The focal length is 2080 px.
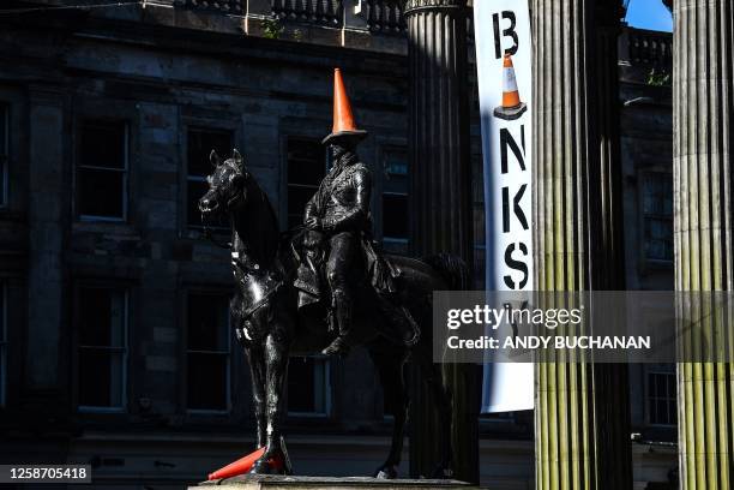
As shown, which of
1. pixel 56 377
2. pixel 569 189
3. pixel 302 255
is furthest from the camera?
pixel 56 377

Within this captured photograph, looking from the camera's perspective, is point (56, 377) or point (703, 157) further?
point (56, 377)

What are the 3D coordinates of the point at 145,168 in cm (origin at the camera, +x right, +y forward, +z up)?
(-449, 4225, 155)

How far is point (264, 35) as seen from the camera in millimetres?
43969

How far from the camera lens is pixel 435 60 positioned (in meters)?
30.5

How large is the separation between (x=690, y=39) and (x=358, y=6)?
20.9 meters

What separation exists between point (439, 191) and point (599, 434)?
16.8 feet

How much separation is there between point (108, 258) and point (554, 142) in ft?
56.1

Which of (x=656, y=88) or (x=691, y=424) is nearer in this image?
(x=691, y=424)

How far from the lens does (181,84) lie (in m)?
43.0

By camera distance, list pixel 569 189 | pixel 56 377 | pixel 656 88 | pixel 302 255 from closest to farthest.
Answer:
pixel 302 255
pixel 569 189
pixel 56 377
pixel 656 88

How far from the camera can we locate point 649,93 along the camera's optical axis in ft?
160

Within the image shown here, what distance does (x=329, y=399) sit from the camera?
44156 mm

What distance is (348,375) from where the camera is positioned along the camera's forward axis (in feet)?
145

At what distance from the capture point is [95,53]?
42.0m

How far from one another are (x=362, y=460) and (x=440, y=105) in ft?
49.8

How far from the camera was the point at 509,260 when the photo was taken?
28.1 metres

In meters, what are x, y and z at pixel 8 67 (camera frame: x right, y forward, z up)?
(-6.97, 40.50, 3.44)

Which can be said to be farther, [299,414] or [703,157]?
[299,414]

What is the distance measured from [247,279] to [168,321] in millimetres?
21409

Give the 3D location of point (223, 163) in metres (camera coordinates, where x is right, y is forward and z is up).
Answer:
(-1.46, 21.19, 0.82)

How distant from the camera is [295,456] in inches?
1690

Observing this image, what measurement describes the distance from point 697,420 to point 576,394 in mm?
2313
